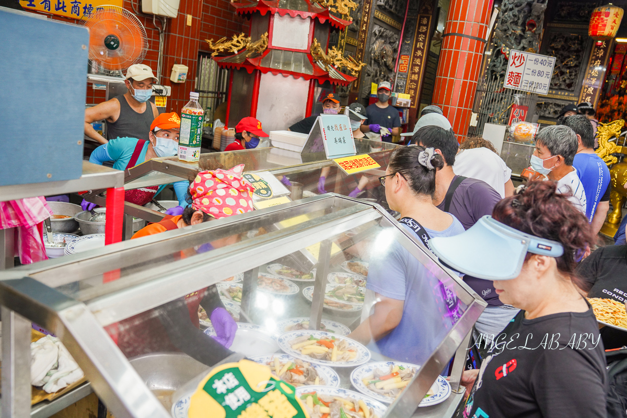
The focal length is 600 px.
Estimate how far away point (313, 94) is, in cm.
527.0
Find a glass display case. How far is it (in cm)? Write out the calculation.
Pixel: (253, 163)
Edges: (84, 195), (385, 163)
Apparent size = √((385 - 84)² + (195 - 163)²) = 303 px
True size ≈ 148.7 cm
Distance from the camera = focal length × true size / apparent size = 600 × 148.7 / 303 = 294.5 cm
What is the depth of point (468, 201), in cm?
292.1
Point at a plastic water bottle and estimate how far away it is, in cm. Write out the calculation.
Pixel: (190, 129)
Edges: (188, 162), (194, 91)
Apparent size = √((194 - 188)² + (162 - 91)²) = 71 px
True size ≈ 29.8 cm
Distance from the camera = focal length × true size / apparent size = 600 × 29.8 / 71 = 251.8 cm
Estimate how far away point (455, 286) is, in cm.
216.4
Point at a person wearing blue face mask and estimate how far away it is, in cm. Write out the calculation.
Pixel: (143, 153)
Edges: (83, 209), (180, 126)
Apparent size = √((180 - 83)² + (209 - 126)²) = 128 px
True size ≈ 67.5 cm
Distance from the camera = focal length × true size / apparent size = 600 × 67.5 / 128 = 316.4 cm
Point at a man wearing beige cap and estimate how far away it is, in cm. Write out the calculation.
Pixel: (126, 107)
Edges: (96, 141), (154, 76)
Apparent size = √((154 - 96)² + (141 - 76)²) = 87 px
True size ≈ 60.6 cm
Distance from the camera = focal length × true size / apparent size = 600 × 60.6 / 87 = 417.9 cm
